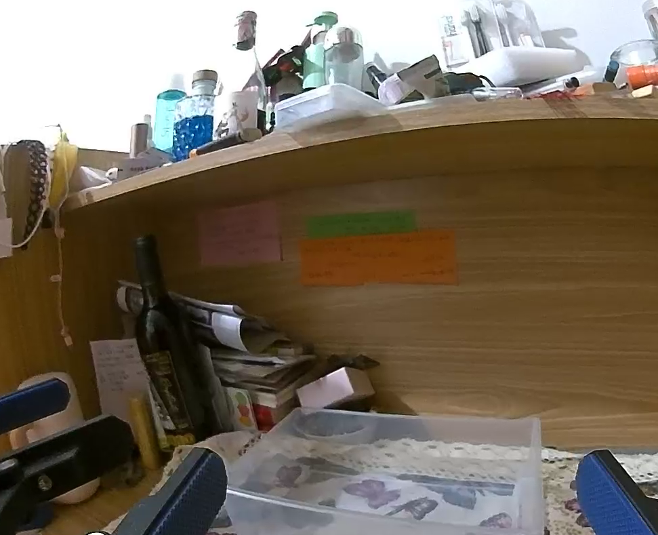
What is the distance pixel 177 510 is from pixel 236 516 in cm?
27.4

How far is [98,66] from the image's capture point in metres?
0.783

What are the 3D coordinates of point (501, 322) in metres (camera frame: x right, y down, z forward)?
(0.202, 0.062, 0.459)

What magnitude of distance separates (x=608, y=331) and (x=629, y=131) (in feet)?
0.864

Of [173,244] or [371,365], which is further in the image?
[173,244]

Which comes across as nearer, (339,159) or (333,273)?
(339,159)

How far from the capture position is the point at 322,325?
56.2 centimetres

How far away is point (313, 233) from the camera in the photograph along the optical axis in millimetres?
558

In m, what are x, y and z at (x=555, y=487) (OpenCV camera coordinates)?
(0.218, 0.212, 0.323)

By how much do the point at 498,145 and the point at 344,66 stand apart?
0.192 metres

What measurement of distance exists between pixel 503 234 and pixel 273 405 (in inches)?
13.23

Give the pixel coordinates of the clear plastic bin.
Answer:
(410, 499)

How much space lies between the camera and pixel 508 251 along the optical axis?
0.450 meters

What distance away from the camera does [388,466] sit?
42.2 cm

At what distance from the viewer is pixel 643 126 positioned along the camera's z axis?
0.218 metres

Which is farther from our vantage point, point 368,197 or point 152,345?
point 368,197

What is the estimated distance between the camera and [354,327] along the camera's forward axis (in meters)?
0.542

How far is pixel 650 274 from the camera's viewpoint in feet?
1.224
